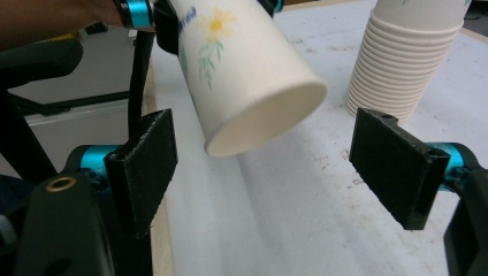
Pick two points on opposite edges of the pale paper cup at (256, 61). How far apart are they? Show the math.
Physical span ≈ 5.2 cm
Edges: (187, 82), (295, 50)
Span in pixels = √((295 − 187)² + (82 − 50)²) = 113 px
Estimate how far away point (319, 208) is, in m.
0.20
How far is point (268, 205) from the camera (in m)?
0.21
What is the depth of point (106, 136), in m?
1.22
